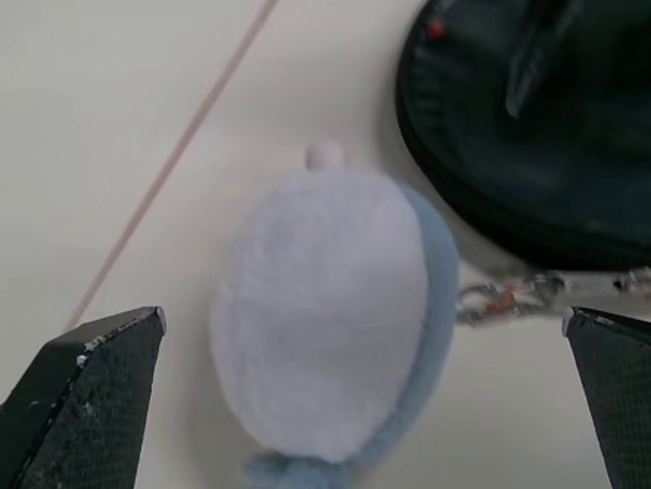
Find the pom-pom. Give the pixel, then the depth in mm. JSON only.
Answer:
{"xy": [320, 314], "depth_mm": 139}

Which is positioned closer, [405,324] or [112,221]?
[405,324]

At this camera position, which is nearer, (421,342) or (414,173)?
(421,342)

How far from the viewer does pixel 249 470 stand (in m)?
0.147

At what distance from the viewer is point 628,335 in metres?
0.080

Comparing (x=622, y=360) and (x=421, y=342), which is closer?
(x=622, y=360)

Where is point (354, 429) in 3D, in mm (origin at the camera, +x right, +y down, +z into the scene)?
(7, 44, 134)

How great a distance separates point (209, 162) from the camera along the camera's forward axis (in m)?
0.224

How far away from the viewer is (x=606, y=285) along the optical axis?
175 mm

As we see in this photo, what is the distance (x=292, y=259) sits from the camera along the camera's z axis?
5.76 inches

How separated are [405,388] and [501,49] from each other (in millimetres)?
142

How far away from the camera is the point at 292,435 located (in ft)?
0.444

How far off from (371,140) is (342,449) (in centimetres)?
11.9

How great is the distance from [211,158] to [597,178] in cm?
13.6

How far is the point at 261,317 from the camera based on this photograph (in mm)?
143

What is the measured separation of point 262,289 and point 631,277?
111 mm

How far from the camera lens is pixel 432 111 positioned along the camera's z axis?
0.684 ft

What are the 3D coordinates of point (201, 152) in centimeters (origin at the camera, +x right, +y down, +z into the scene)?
(-4.9, -3.6, 22.7)
